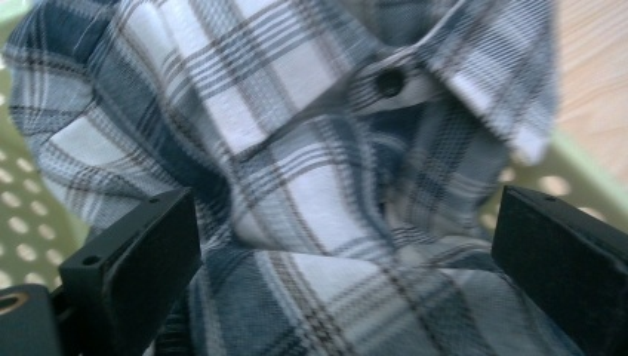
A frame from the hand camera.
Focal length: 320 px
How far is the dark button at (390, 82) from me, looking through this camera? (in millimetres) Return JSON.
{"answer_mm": 114}
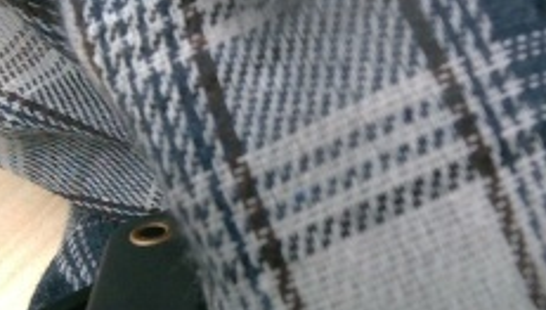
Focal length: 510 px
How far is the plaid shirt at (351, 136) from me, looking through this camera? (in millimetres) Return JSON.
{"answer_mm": 57}
